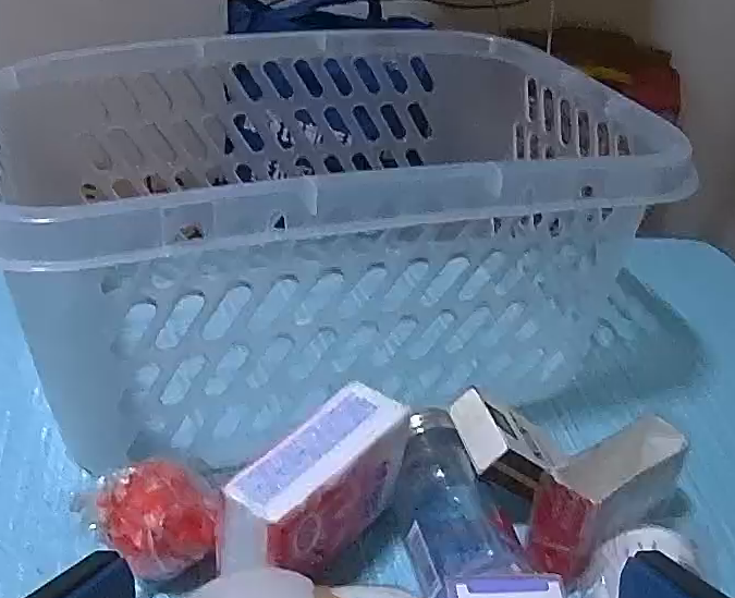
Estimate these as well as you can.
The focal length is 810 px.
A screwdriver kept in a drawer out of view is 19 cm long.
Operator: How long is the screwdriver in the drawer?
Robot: 19 cm
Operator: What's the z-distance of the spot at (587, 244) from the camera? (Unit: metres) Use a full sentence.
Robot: The z-distance from the camera to the spot at (587, 244) is 0.315 m.
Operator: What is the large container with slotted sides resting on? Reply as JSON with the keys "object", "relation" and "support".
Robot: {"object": "basket", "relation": "on", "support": "light blue table"}
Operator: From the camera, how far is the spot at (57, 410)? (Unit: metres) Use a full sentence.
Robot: Relative to the camera, the spot at (57, 410) sits at a depth of 0.286 m.
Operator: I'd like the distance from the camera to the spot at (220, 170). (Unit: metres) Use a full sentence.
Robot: The depth of the spot at (220, 170) is 0.411 m.
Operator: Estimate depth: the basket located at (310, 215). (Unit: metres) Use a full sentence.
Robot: The basket located at (310, 215) has a depth from the camera of 0.243 m.
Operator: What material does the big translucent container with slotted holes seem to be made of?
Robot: Plastic
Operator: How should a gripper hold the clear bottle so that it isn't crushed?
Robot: Gently, around its sides
